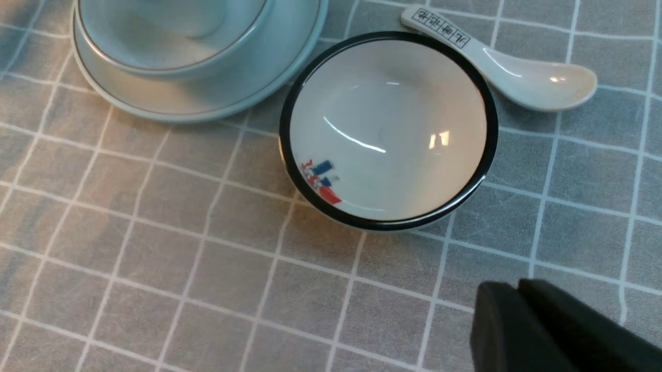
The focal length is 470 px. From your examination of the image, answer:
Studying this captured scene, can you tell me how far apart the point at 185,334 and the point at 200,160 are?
109mm

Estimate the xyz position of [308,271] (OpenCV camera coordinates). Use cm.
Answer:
(-1.9, 4.6, 28.1)

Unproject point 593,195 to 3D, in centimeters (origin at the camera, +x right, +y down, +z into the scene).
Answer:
(15.0, 0.0, 27.9)

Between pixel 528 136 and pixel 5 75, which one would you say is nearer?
pixel 528 136

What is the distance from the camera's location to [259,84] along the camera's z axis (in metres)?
0.30

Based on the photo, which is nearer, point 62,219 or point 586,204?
point 586,204

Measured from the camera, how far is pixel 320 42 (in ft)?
1.06

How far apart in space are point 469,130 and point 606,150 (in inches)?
3.87

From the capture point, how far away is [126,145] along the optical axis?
0.32 m

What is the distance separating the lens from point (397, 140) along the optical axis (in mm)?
276

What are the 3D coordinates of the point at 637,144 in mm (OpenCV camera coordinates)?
(179, -30, 284)

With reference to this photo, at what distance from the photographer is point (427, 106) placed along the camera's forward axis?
274 mm

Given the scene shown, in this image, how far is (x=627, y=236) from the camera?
27.1cm

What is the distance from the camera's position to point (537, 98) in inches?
11.17

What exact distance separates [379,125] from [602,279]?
0.504ft

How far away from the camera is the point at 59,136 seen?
0.32m

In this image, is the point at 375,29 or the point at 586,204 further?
the point at 375,29

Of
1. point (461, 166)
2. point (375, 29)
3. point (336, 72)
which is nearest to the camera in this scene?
point (461, 166)

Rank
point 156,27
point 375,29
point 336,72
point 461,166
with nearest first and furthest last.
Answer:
point 461,166
point 336,72
point 156,27
point 375,29

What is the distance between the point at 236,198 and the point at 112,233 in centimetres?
8.2

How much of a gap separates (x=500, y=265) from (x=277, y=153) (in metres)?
0.15

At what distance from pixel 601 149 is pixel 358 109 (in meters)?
0.15

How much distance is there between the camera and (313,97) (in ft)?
0.87
